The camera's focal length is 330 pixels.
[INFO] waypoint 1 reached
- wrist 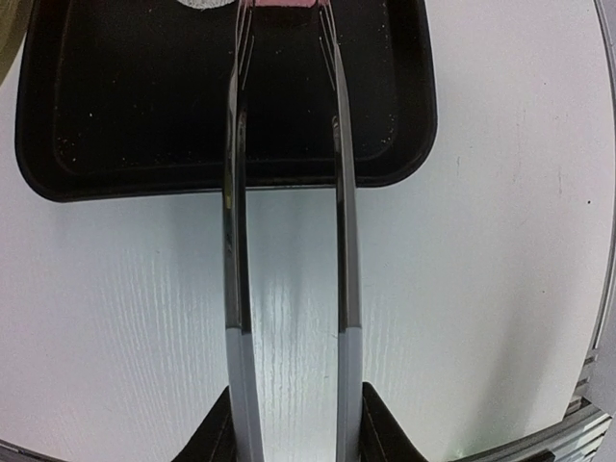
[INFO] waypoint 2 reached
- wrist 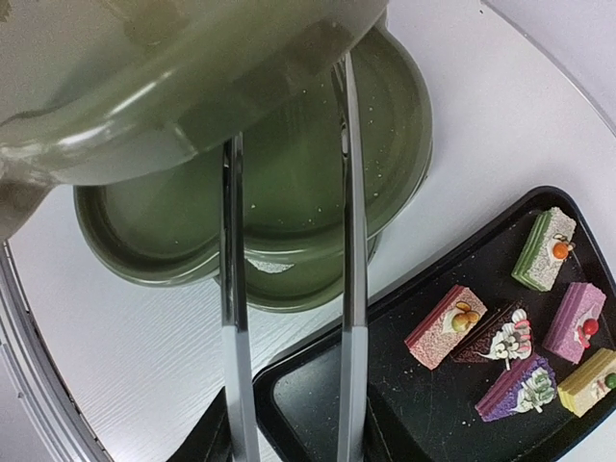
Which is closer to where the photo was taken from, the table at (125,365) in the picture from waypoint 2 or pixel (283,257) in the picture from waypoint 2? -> pixel (283,257) in the picture from waypoint 2
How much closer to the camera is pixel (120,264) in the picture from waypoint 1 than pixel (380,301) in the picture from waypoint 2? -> 7.0 cm
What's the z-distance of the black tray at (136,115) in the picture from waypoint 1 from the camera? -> 16.7 cm
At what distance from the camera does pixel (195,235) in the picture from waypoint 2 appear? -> 16.7 cm
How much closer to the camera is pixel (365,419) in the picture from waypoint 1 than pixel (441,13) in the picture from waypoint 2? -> 22.0 cm
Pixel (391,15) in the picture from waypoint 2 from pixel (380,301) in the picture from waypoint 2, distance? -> 30.1 cm
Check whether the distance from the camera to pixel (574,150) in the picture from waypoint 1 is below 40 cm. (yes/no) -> yes
